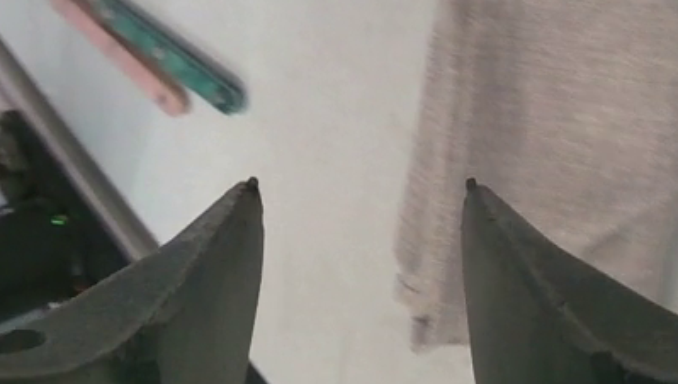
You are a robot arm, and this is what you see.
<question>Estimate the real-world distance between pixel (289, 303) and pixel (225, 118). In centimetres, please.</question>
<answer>Roughly 9.1 centimetres</answer>
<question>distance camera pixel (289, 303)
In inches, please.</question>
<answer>Roughly 13.7 inches</answer>
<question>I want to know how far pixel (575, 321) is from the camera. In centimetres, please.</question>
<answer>Roughly 8.0 centimetres</answer>
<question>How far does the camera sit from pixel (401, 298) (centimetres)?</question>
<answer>Roughly 29.4 centimetres</answer>
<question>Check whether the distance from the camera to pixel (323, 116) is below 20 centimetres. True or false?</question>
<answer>False</answer>
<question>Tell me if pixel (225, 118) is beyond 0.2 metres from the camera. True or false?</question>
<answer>True</answer>
